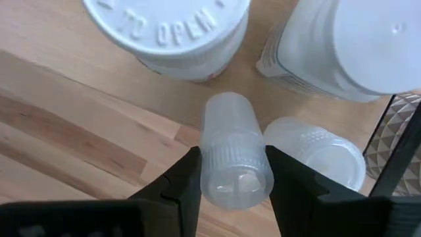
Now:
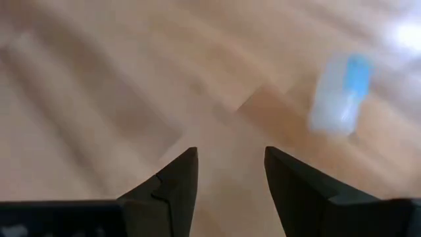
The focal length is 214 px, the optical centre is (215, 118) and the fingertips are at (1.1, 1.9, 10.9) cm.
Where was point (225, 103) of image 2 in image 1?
[165, 137]
